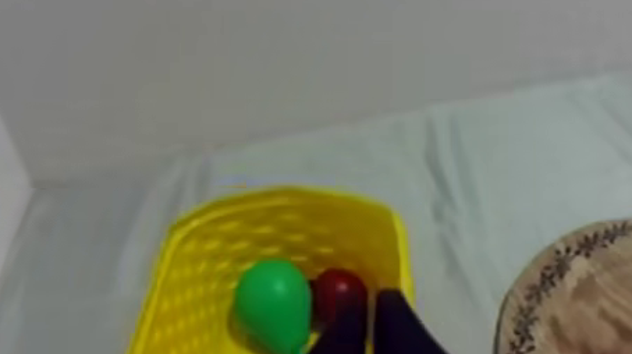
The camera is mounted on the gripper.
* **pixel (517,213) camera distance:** 20 inches
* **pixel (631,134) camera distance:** 22 inches
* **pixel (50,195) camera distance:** 28 inches
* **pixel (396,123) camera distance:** 27 inches
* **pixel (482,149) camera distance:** 24 inches
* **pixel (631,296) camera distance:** 15 inches
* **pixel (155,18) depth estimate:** 24 inches
